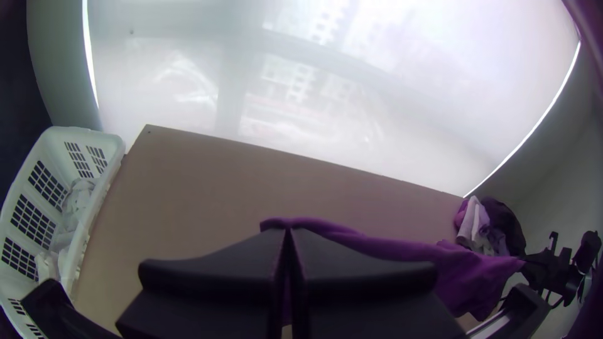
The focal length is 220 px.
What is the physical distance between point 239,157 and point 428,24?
0.622 meters

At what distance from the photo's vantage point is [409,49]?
459mm

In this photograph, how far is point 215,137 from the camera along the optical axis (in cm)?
49.2

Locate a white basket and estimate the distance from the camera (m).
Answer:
(104, 186), 0.314 m

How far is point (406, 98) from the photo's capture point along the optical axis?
1.966 ft

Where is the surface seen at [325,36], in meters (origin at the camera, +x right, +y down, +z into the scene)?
(0.100, -0.348, 0.465)

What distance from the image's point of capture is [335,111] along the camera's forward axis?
2.180 ft

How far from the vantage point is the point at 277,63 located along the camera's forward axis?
54.1 centimetres

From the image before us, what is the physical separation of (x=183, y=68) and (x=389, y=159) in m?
0.810

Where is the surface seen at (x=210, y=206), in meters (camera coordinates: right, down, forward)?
(-0.142, 0.061, 0.384)

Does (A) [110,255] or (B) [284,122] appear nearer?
(A) [110,255]

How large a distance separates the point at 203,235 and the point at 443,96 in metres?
0.807

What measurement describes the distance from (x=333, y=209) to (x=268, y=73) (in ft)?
1.339

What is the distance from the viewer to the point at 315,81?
0.586 metres

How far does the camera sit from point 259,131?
2.430ft

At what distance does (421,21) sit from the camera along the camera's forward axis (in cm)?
38.3

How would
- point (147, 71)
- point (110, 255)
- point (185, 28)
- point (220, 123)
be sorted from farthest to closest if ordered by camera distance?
1. point (220, 123)
2. point (147, 71)
3. point (185, 28)
4. point (110, 255)

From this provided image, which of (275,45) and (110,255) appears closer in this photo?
(110,255)
